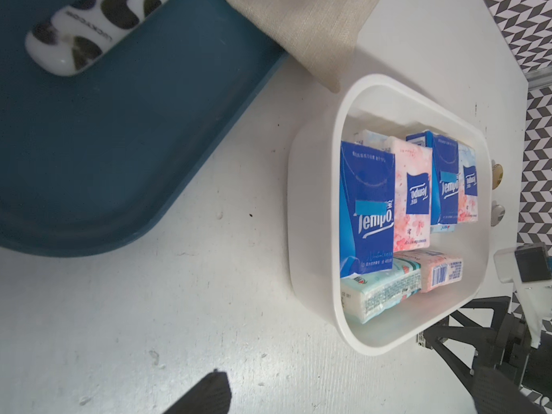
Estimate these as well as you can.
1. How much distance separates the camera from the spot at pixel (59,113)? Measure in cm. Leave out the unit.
13.6
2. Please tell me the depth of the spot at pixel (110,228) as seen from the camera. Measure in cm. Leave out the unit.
14.4
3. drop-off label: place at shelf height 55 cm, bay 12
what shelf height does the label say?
55 cm
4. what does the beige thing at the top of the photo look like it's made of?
woven fabric
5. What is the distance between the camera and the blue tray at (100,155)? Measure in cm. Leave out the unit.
14.3
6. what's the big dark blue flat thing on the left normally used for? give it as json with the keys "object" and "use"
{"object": "tray", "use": "carrying or serving things"}
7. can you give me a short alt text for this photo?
white bin of small packets beside a blue tray
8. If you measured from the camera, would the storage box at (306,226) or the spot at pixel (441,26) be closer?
storage box at (306,226)
